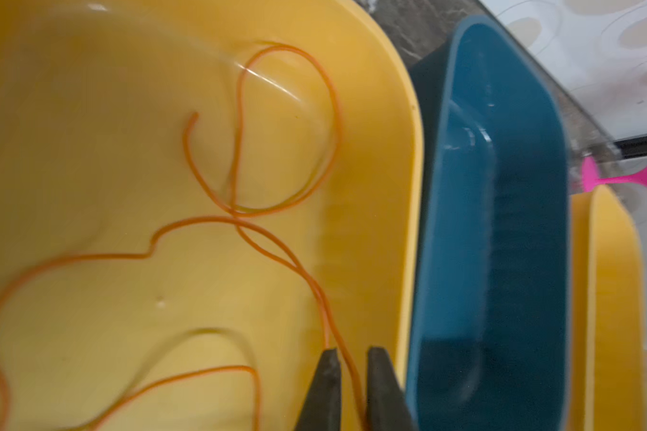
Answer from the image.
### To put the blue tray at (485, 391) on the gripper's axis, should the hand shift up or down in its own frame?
down

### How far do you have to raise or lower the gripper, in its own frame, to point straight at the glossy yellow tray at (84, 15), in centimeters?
9 cm up

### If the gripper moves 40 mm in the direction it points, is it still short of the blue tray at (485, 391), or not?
yes

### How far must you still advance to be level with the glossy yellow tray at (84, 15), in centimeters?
8 cm

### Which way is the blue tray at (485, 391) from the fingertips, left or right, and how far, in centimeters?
10 cm to the right

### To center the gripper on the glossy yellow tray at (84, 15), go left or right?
left

